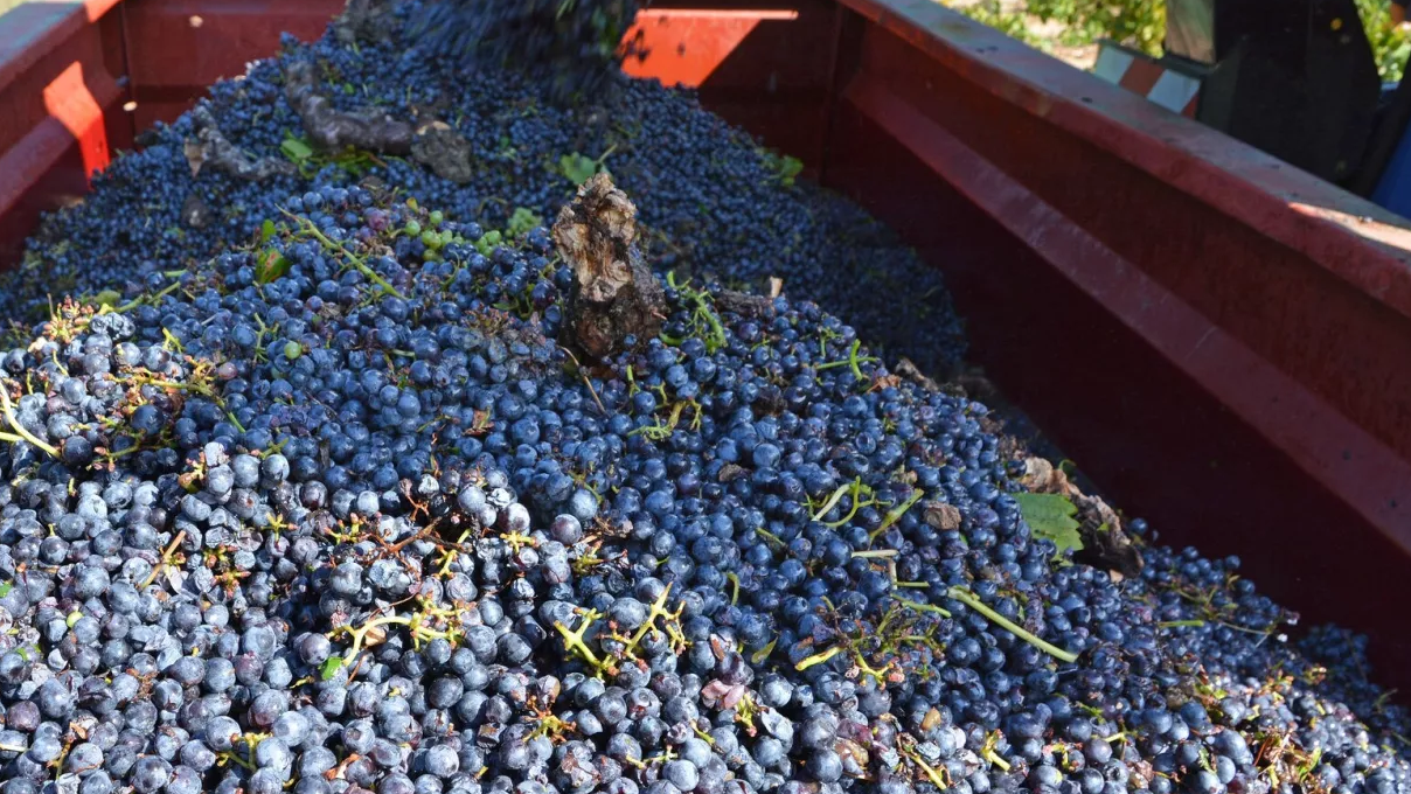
Distance of the piece of bark at pixel (606, 271) from the lens (cm)? Number only. 95.8
